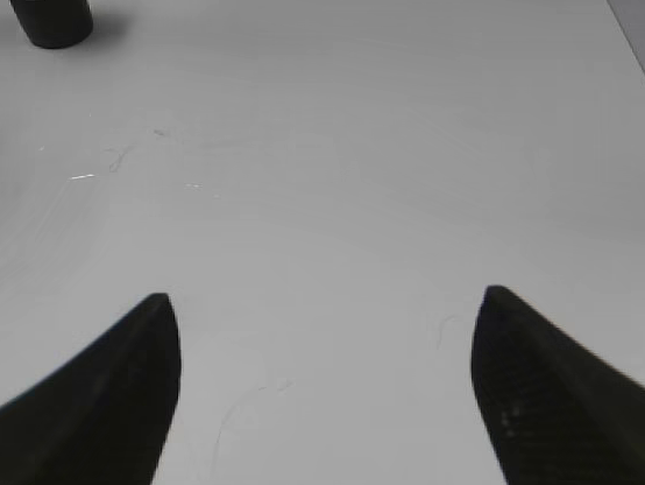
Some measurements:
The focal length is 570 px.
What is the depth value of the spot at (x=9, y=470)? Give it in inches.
Approximately 2.6 inches.
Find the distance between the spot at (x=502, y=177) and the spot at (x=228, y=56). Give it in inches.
10.0 inches or so.
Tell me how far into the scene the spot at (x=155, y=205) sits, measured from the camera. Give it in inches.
Depth: 15.8 inches.
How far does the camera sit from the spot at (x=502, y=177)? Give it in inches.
16.4 inches, roughly.
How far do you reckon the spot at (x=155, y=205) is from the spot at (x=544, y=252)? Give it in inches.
I get 10.5 inches.
